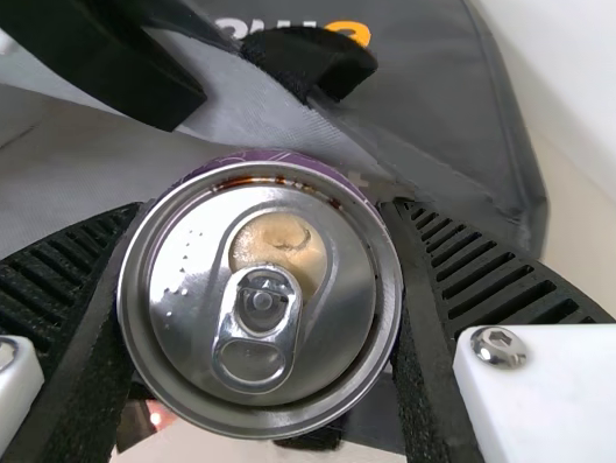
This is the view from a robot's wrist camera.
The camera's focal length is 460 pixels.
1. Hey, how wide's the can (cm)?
5.5 cm.
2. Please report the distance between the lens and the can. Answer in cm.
8.6 cm.
